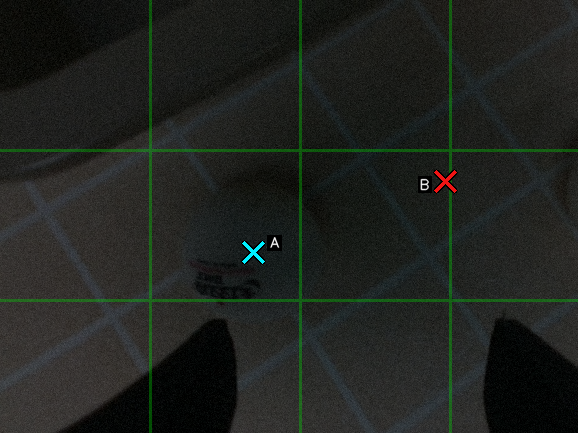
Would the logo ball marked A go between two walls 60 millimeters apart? yes
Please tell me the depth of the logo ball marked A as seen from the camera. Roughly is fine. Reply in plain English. 139 millimeters, roughly.
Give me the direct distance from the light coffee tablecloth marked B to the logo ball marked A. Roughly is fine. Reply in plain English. Estimated: 80 millimeters.
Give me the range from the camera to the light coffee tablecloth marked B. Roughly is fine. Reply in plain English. Close to 189 millimeters.
